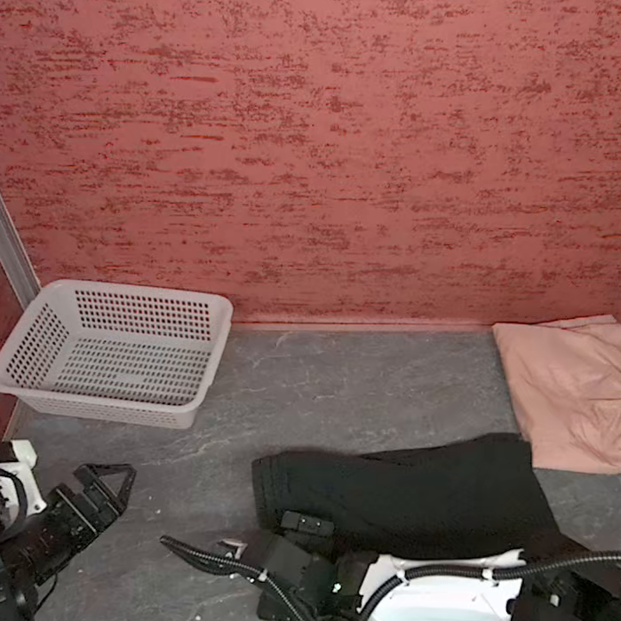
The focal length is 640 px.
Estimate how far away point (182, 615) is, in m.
0.882
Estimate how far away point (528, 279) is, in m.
1.177
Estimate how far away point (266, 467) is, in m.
0.934
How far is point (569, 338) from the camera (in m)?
1.167
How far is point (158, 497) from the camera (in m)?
1.007
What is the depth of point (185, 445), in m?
1.064
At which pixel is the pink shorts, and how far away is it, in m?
(585, 401), 1.102 m
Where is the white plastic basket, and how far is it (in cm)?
(139, 354), 118.8 cm
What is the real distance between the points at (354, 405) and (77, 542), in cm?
56.1
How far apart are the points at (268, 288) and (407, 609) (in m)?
0.731
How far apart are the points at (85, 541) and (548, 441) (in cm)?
72.7
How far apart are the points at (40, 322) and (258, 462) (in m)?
0.494
